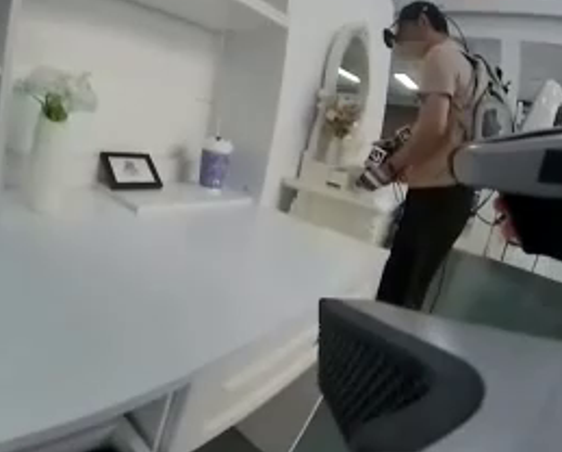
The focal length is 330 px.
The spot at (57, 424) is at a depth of 17.9 cm.
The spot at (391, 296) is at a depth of 145.6 cm.
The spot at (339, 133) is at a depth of 155.9 cm.
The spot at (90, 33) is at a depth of 57.3 cm.
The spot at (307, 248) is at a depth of 69.0 cm.
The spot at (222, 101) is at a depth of 97.1 cm.
